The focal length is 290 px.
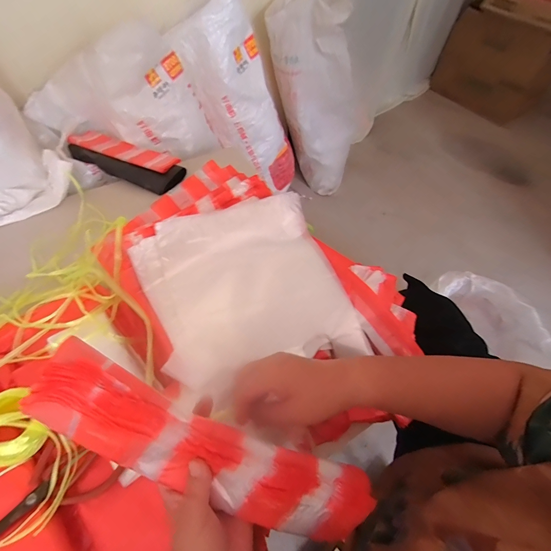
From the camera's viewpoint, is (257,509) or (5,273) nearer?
(257,509)

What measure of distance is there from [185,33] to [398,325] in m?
0.908

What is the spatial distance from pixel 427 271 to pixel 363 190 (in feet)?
1.815

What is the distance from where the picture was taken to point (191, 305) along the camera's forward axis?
47.7 cm

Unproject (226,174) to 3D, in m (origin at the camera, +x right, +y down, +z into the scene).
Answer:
(-0.105, -0.218, 0.635)

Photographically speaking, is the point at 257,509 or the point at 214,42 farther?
the point at 214,42

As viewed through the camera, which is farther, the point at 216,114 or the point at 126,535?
the point at 216,114

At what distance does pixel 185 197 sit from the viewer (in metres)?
0.621

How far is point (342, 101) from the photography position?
1158 mm

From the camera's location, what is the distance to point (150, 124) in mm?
797

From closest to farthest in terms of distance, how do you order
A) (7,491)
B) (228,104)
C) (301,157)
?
(7,491), (228,104), (301,157)

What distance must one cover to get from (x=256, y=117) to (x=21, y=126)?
64.3cm

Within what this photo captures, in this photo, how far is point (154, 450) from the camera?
0.244 m

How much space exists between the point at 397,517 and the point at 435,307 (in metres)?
0.363

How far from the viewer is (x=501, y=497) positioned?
254 mm

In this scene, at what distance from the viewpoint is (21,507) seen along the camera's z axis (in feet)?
1.220

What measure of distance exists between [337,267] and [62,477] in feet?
1.628

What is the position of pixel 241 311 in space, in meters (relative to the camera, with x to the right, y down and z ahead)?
(-0.054, 0.059, 0.476)

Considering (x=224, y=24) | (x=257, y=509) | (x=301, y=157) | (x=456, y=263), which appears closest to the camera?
(x=257, y=509)

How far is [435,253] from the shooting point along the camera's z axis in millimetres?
1092

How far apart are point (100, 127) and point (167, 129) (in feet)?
0.582

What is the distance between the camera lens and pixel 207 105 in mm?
936

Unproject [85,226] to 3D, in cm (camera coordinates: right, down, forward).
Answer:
(-42.8, -11.1, 66.2)
